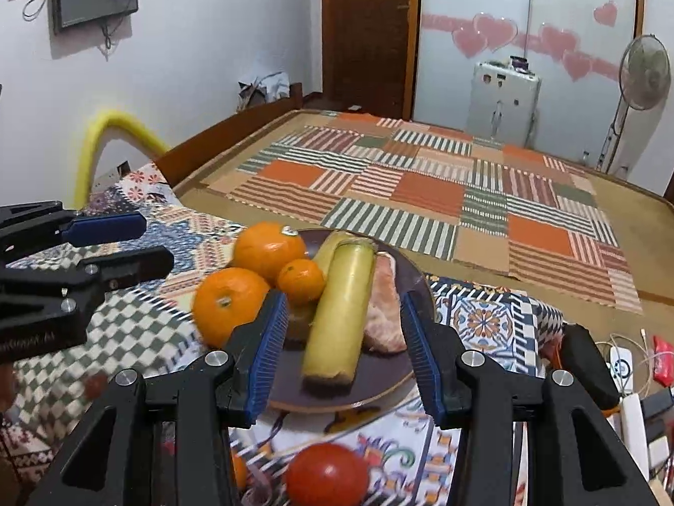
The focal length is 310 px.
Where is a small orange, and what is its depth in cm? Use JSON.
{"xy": [301, 280], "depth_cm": 21.3}
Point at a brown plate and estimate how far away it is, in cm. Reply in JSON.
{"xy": [380, 373], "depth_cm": 20.4}
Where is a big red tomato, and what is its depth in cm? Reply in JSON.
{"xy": [326, 477], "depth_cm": 12.4}
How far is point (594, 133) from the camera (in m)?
1.483
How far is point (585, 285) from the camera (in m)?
0.514
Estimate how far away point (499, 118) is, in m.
1.451
